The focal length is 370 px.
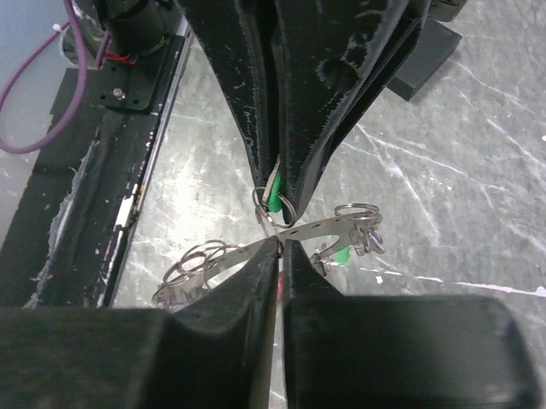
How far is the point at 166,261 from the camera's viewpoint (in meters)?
0.382

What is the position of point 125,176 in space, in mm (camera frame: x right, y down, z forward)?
(-160, -30, 415)

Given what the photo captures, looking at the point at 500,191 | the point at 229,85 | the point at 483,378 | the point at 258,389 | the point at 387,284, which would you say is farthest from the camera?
the point at 500,191

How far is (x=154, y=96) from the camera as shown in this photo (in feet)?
1.452

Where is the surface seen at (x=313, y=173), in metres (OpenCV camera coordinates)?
(0.013, -0.010, 0.119)

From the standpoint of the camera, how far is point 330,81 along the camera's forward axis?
0.247ft

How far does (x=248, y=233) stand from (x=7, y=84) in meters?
0.344

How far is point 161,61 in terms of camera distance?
0.450 m

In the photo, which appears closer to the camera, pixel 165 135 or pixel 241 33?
pixel 241 33

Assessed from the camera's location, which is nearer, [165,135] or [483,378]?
[483,378]

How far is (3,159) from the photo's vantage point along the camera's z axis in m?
0.426

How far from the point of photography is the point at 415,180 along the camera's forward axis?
1.292ft

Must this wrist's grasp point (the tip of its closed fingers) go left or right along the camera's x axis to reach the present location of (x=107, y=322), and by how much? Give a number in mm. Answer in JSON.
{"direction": "left", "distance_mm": 19}

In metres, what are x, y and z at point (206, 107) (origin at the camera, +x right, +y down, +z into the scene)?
(-0.078, -0.113, 0.438)

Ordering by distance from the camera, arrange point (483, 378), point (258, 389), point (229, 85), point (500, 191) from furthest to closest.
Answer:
point (500, 191), point (229, 85), point (258, 389), point (483, 378)

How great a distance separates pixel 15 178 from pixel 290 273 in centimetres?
42.7

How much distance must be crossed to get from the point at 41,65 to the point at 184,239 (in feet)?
0.955

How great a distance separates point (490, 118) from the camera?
0.412 metres

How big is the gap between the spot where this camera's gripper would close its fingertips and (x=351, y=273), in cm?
23.5

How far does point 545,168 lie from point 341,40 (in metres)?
0.438

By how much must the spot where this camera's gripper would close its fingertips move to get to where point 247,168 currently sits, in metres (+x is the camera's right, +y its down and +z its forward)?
(-0.031, -0.058, 0.261)

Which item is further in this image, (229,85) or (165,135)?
(165,135)

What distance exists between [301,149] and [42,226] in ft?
1.274

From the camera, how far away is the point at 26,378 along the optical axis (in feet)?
0.103

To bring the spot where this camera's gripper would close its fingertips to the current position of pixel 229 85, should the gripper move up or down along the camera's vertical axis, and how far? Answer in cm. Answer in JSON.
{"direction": "up", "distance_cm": 4.8}

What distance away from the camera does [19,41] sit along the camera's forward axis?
480mm

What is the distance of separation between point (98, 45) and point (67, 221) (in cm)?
22.5
